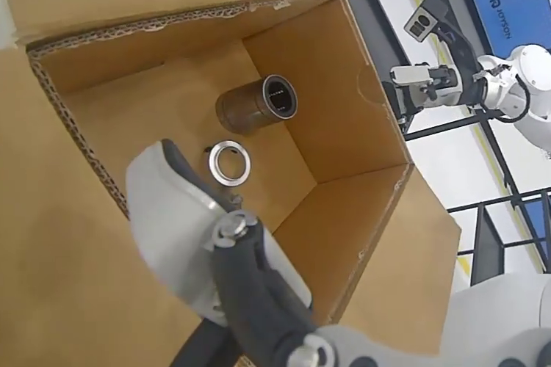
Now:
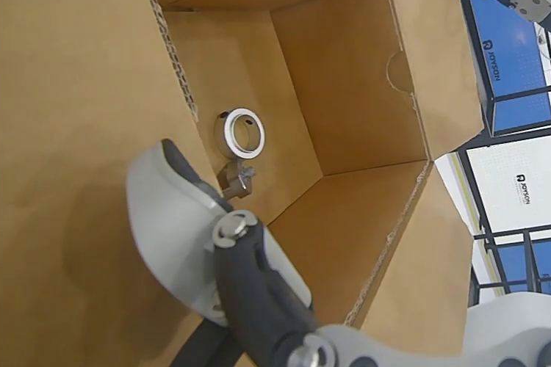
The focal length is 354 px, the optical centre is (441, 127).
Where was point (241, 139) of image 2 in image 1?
[226, 169]
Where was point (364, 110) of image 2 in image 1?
[344, 122]
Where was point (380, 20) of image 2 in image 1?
[343, 38]
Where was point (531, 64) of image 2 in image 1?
[542, 17]
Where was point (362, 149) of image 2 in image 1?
[348, 157]
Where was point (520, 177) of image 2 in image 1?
hidden
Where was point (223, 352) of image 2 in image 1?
on the gripper
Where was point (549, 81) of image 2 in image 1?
out of view
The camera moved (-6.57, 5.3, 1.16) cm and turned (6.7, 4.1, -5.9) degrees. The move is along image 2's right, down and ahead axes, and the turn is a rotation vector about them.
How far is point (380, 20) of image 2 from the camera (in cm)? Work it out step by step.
Match in image 1: (343, 38)
Lens distortion: small
With the camera's turn undone = (343, 38) rotated by (-6.7, -4.1, 5.9) degrees = (326, 69)
Disparity in x = 326 - 380 = -54 px
Pixels from centre = 326 - 441 = -115 px
Depth = (focal length * move right - pixels from centre * move ahead) / disparity = (354 * (-6.57) - (-115) * 1.16) / (-54) = (-2325.78 - (-133.4)) / (-54) = -2192.38 / (-54) = 40.6 cm
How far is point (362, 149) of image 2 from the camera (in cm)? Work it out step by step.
Match in image 1: (348, 157)
Lens distortion: small
With the camera's turn undone = (348, 157) rotated by (-6.7, -4.1, 5.9) degrees = (314, 189)
Disparity in x = 314 - 362 = -48 px
Pixels from centre = 314 - 441 = -127 px
Depth = (focal length * move right - pixels from centre * move ahead) / disparity = (354 * (-6.57) - (-127) * 1.16) / (-48) = (-2325.78 - (-147.32)) / (-48) = -2178.46 / (-48) = 45.4 cm
